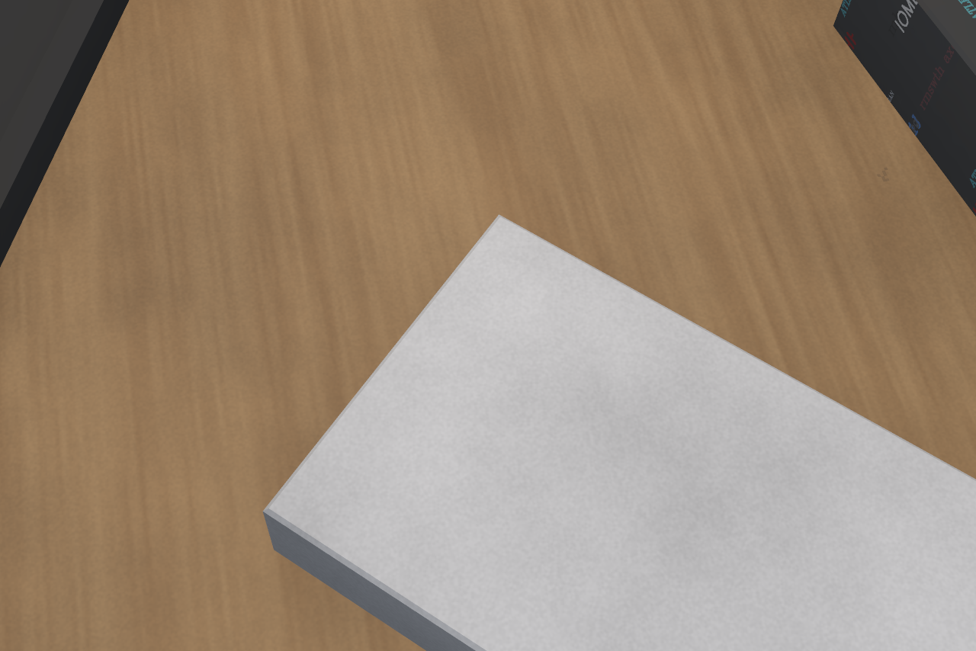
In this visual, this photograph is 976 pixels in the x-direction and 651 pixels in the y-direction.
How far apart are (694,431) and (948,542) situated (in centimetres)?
4.8

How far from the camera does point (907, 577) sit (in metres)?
0.226

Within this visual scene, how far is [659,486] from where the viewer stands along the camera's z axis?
0.762 ft

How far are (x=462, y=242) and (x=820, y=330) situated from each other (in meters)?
0.077

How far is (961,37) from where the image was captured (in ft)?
0.908

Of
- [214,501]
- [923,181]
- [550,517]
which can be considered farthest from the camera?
[923,181]

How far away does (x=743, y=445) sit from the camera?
0.777 feet

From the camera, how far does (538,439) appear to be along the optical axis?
236mm

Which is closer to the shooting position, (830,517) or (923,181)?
(830,517)

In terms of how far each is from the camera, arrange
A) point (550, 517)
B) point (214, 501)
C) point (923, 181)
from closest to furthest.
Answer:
point (550, 517)
point (214, 501)
point (923, 181)

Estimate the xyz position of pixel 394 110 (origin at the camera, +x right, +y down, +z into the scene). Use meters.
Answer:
(-0.021, -0.049, 0.298)

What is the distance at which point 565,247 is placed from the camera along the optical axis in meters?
0.282

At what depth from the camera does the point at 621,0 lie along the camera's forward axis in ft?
1.044

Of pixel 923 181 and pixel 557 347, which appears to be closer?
pixel 557 347

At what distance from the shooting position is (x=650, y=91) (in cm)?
30.4

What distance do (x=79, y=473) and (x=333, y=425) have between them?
0.054 metres

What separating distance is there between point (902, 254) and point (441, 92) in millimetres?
109

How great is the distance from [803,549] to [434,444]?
6.7 cm

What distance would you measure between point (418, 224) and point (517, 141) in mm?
32

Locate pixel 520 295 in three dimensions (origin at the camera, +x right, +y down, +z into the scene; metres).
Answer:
(0.006, -0.006, 0.251)

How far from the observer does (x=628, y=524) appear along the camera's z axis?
8.99 inches

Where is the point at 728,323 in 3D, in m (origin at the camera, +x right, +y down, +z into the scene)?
(0.050, 0.000, 0.274)
